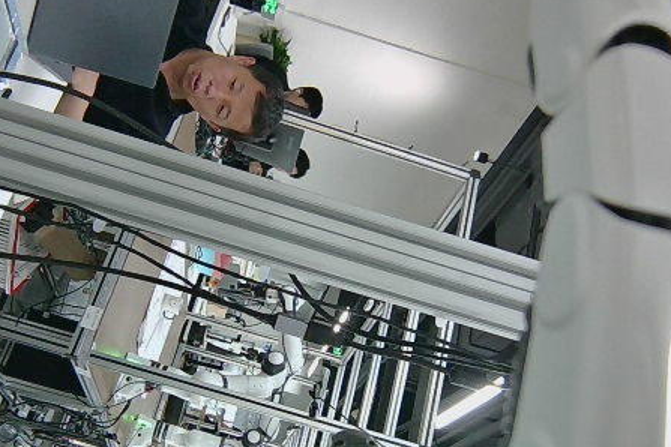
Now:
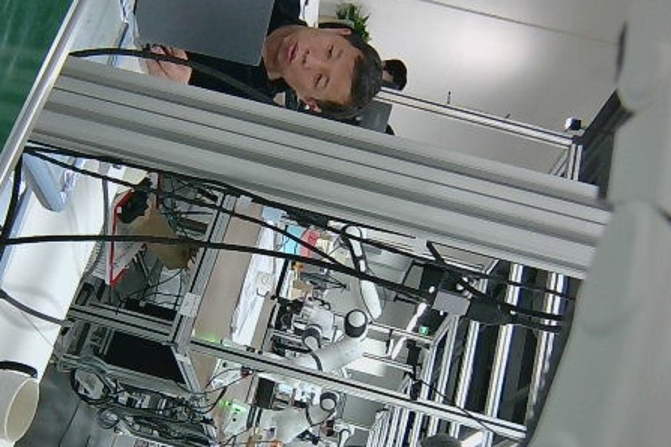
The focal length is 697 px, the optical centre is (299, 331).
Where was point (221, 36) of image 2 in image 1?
[118, 57]
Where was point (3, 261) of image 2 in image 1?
out of view
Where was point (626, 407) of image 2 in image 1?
moved
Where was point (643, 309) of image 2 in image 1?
moved
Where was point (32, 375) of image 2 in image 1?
out of view
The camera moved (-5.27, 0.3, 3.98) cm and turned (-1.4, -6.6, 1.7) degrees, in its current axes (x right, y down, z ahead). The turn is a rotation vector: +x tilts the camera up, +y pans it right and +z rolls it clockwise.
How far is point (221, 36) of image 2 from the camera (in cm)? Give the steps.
Same point in image 1: (118, 57)
Lens distortion: small
Corrected for the turn = (118, 57) rotated by (1.4, 6.6, -1.7) degrees = (192, 48)
Shift in x = 192 − 221 = -29 px
Pixels from centre = 192 − 299 = -107 px
Depth = (focal length × move right − pixels from centre × move ahead) ÷ shift = (697 × (-5.27) − (-107) × 3.98) ÷ (-29) = (-3673.19 − (-425.86)) ÷ (-29) = -3247.33 ÷ (-29) = 112.0 cm
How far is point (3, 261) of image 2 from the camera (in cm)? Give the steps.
Same point in image 1: out of view, so can't triangulate
Estimated depth ≈ 84.9 cm
